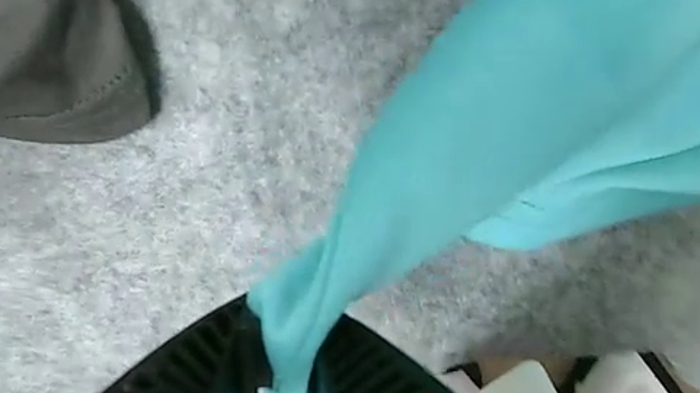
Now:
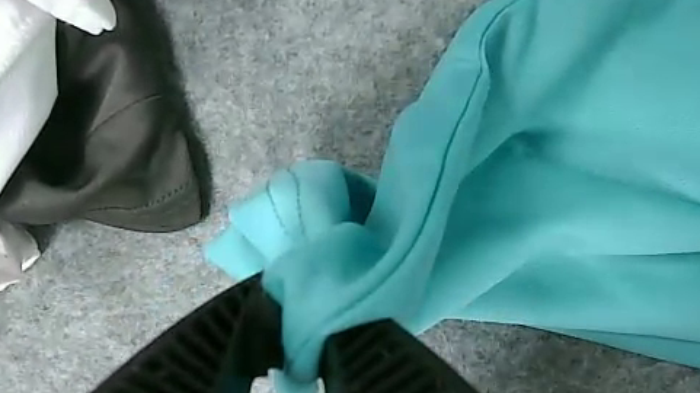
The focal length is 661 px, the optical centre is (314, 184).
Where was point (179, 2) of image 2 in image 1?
out of view
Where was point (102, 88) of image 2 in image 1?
out of view
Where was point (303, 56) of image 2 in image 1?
out of view
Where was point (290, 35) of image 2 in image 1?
out of view
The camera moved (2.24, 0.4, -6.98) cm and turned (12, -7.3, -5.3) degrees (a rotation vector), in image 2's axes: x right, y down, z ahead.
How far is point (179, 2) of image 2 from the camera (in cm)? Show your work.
Same point in image 1: out of view, so can't triangulate
Estimated depth ≈ 24.0 cm
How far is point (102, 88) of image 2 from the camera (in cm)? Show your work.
Same point in image 1: out of view, so can't triangulate
Estimated depth ≈ 22.7 cm
